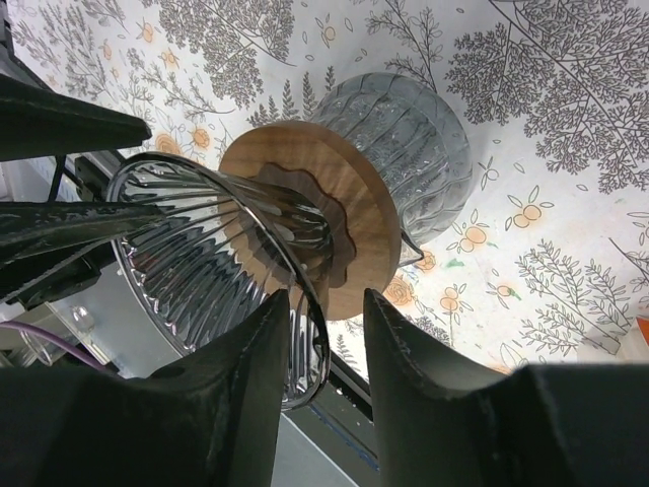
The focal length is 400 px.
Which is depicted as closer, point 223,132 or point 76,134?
point 76,134

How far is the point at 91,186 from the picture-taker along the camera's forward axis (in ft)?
1.578

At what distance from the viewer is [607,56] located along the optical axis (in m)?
0.179

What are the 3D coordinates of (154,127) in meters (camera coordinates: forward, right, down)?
(0.382, -0.168, -0.117)

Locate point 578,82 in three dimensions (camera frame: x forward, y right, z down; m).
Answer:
(0.189, 0.121, -0.080)

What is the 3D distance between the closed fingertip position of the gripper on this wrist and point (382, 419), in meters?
0.054

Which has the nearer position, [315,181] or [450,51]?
[315,181]

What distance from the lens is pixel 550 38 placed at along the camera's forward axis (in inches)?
7.38

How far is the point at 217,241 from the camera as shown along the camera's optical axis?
201mm

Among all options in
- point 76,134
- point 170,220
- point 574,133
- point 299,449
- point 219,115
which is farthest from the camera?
point 299,449

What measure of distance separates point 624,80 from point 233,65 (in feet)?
0.803

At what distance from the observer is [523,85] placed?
0.202m

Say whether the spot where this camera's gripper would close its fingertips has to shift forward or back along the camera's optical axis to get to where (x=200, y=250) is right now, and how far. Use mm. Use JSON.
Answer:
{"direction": "forward", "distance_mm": 46}

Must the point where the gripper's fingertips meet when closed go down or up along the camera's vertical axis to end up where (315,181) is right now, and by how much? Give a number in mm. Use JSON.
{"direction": "up", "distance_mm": 47}

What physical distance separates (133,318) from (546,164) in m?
0.624

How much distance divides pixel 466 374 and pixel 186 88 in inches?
13.42

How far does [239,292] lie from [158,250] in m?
0.045

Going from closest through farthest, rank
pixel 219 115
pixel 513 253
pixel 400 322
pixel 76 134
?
pixel 400 322, pixel 76 134, pixel 513 253, pixel 219 115

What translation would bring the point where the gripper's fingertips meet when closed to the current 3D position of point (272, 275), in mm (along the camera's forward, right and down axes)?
(54, -27, -5)

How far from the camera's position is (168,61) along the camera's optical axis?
33.1 cm

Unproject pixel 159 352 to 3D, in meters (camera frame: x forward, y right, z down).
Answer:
(0.642, -0.274, 0.170)

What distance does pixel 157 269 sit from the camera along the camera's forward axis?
0.183 meters

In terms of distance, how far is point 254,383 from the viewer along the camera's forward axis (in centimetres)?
8.6

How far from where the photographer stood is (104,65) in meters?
0.380

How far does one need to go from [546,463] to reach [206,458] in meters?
0.048

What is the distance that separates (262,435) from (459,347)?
24.1 cm

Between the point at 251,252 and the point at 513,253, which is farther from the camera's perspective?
the point at 513,253
